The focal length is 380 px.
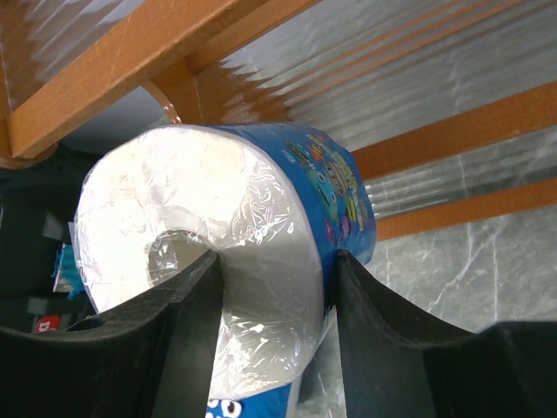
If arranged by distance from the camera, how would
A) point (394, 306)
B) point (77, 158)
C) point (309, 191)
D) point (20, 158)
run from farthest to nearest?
point (77, 158) > point (20, 158) > point (309, 191) > point (394, 306)

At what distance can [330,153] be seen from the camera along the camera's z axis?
169mm

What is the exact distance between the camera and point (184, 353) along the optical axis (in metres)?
0.092

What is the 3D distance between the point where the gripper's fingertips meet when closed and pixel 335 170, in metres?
0.044

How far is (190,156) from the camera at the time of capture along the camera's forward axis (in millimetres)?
132

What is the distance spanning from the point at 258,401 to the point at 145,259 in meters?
0.269

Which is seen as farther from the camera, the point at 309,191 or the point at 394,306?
the point at 309,191

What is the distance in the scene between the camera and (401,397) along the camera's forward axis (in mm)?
58

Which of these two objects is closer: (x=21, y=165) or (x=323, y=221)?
(x=323, y=221)

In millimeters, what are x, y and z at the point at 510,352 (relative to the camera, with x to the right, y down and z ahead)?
(20, 12, 32)

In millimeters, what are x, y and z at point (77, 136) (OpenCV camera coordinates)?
(-295, -107, 563)

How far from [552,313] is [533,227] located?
0.073 meters

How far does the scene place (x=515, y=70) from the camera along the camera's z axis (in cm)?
31.1

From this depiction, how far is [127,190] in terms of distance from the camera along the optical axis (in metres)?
0.144

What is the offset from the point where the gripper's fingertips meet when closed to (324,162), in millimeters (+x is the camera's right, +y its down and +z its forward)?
(19, -37, 8)

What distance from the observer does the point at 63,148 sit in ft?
1.714

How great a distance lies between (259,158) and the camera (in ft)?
0.404

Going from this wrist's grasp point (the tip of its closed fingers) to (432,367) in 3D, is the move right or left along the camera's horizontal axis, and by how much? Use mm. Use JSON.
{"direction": "right", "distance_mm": 19}

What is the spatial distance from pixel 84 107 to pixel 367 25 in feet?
1.062

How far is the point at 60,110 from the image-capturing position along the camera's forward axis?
15.9 cm

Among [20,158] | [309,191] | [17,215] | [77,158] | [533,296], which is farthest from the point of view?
[77,158]

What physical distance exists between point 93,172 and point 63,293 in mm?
387

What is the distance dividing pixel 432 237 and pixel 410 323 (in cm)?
30.6

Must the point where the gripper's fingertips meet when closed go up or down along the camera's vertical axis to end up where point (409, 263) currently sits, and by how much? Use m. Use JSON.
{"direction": "down", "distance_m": 0.036}

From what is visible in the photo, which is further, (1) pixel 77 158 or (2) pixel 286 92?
(1) pixel 77 158

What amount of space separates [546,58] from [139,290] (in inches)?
13.74

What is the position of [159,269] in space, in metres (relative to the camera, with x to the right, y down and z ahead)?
(-0.045, 0.023, 0.147)
